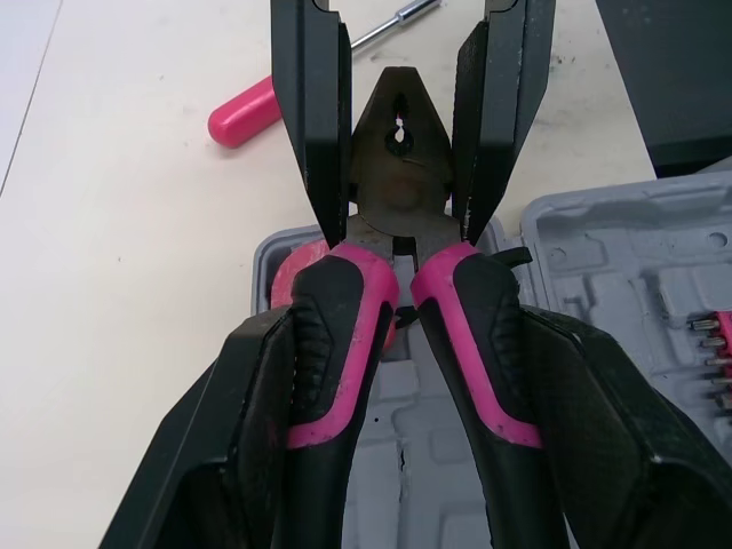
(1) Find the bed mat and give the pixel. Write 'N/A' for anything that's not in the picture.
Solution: N/A
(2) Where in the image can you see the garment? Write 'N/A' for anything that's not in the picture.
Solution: N/A
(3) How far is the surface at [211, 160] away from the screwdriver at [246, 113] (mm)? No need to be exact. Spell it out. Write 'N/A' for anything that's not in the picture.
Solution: Thirty-six millimetres.
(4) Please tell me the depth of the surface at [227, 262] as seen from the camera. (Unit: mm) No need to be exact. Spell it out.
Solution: Two hundred forty-one millimetres.
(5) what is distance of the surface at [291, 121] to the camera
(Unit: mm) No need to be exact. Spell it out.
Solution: Ninety-four millimetres.
